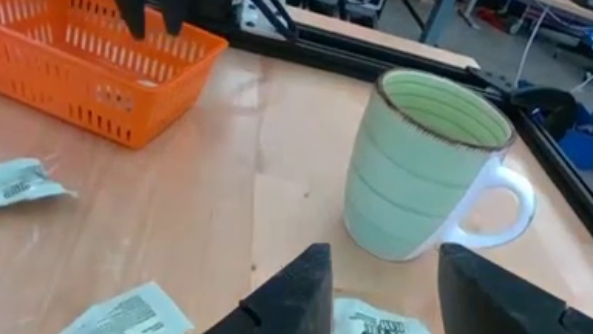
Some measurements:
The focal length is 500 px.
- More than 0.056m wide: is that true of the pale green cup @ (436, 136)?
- Yes.
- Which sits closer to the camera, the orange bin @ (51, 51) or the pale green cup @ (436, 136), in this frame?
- The nearer one is the pale green cup.
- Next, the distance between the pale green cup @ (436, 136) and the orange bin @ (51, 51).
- My estimate is 23.5cm.
